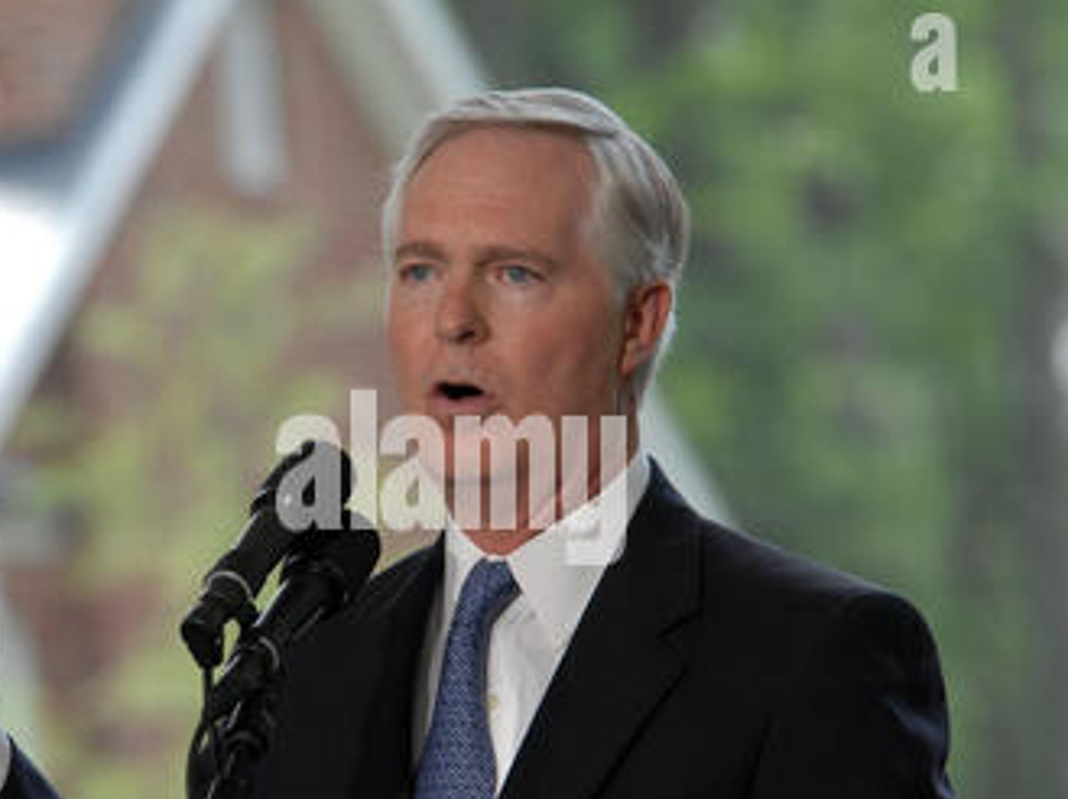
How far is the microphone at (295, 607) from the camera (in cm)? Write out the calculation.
Opposite edges: (350, 512), (203, 722)
Physical size parallel to the image plane ≈ 21.7 cm
Apparent size = √((350 - 203)² + (722 - 512)²) = 256 px
Focal length ≈ 5720 px
Distance from the camera = focal length × physical size / apparent size = 5720 × 21.7 / 256 = 484.9 cm
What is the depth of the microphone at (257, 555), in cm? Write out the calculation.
Opposite edges: (351, 461), (180, 635)
Physical size parallel to the image plane ≈ 20.3 cm
Apparent size = √((351 - 180)² + (635 - 461)²) = 244 px
Distance from the camera = focal length × physical size / apparent size = 5720 × 20.3 / 244 = 475.9 cm
